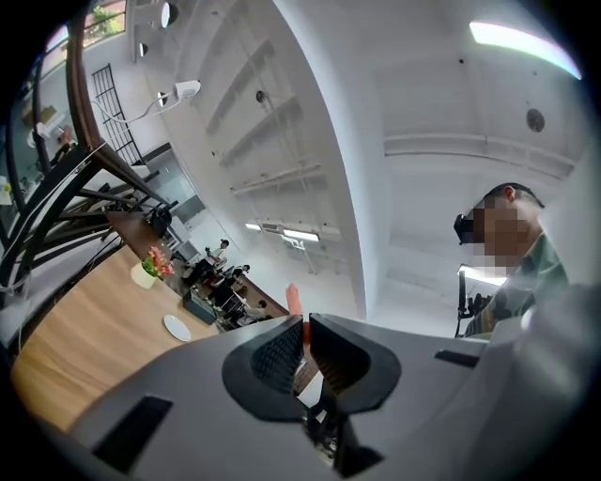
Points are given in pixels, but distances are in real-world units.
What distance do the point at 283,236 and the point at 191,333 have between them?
11.104ft

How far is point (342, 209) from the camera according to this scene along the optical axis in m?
1.242

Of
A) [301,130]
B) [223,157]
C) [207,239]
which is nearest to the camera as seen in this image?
[301,130]

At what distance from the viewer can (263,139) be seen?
295.9 centimetres

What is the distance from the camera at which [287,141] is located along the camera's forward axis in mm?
2634

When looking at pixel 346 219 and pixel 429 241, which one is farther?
pixel 429 241

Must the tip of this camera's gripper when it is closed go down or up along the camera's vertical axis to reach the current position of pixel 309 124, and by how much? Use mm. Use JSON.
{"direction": "up", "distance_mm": 930}

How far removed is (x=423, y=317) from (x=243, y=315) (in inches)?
158.69

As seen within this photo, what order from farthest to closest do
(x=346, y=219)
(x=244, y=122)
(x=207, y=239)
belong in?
(x=207, y=239), (x=244, y=122), (x=346, y=219)

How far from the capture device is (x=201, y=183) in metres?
4.716

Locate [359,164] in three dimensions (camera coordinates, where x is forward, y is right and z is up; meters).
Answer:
(1.145, 0.506, 0.714)

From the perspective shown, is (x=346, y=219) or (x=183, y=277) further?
(x=183, y=277)

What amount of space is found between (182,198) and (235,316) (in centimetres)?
557.7

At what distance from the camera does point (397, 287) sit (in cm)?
283.6

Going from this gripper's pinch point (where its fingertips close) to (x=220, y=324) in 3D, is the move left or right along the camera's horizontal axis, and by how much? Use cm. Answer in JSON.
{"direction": "left", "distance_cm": 198.3}

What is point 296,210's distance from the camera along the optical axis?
381.9 cm

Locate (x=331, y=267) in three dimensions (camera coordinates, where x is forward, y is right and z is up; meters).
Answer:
(4.016, 0.828, -0.684)

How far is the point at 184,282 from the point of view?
296.7 cm

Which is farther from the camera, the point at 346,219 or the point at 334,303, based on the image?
the point at 334,303

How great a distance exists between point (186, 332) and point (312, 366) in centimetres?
307.8

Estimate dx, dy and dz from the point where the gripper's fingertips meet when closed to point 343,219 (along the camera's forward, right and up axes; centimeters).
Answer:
(120.5, 37.3, 28.4)

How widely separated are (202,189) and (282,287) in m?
4.920

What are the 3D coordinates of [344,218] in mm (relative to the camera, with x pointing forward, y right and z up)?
(1305, 387, 238)

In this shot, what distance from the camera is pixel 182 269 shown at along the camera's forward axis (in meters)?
3.607

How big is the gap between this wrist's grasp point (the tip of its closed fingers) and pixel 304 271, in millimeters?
4421

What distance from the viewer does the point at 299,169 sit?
2.758 metres

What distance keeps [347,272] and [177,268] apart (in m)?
4.803
